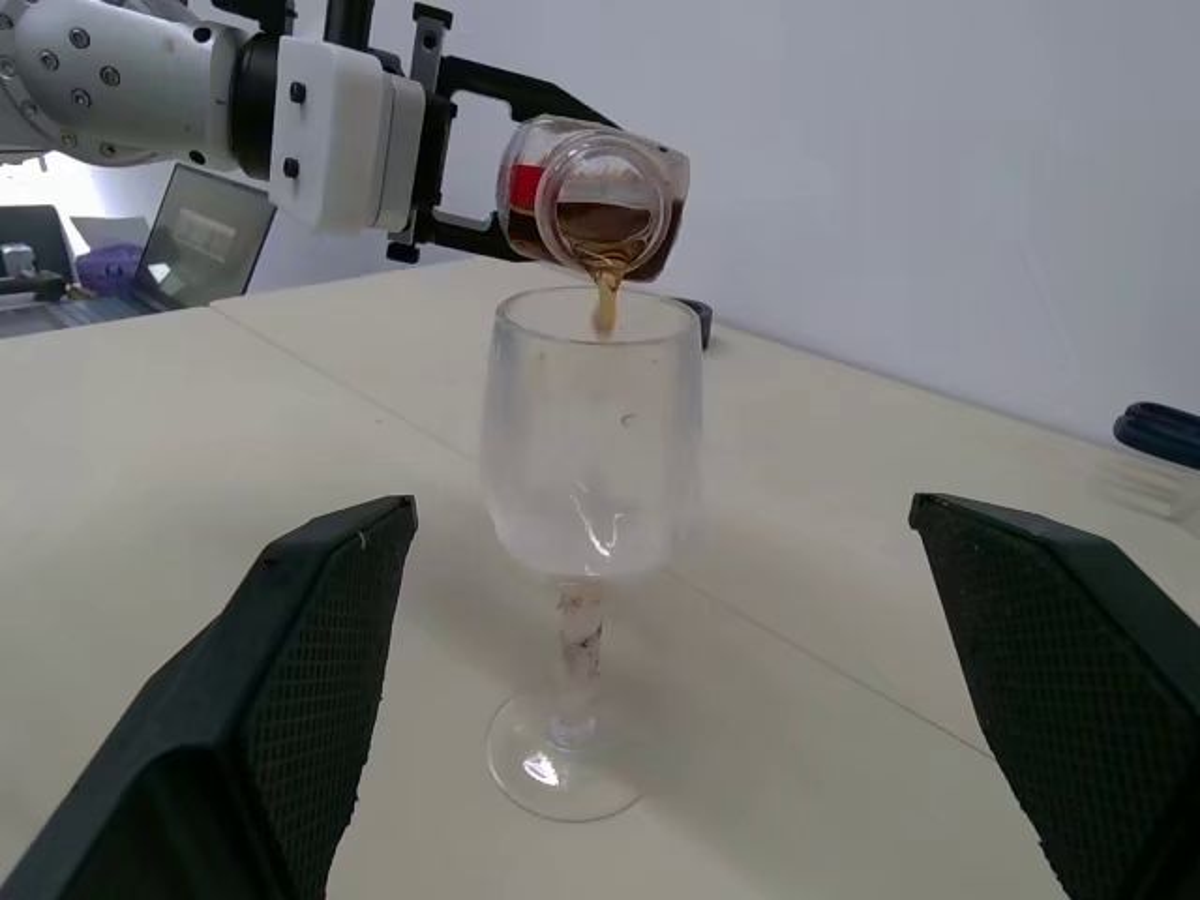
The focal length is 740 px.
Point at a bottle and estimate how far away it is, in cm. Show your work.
Location: (589, 195)
Edge pixels: (500, 176), (680, 221)
Size in the image = √((680 - 500)² + (221 - 176)²) = 186 px
Real size ≈ 5.7 cm
Depth = focal length × real size / size in the image = 740 × 5.7 / 186 = 22.7 cm
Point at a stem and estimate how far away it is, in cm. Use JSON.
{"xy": [582, 600], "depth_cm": 22.5}
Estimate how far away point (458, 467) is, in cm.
44.6
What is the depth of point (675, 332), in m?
0.197
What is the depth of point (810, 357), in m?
0.669
